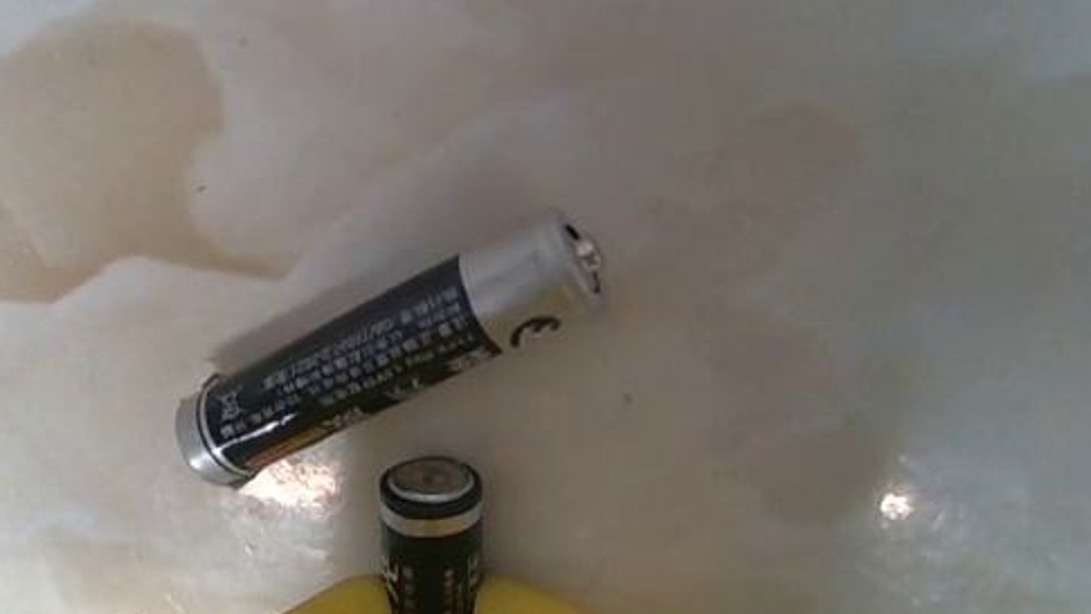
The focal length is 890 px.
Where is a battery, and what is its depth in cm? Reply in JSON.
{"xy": [509, 291], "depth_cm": 7.4}
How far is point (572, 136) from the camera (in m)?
0.077
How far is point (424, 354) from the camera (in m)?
0.077
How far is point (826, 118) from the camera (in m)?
0.072
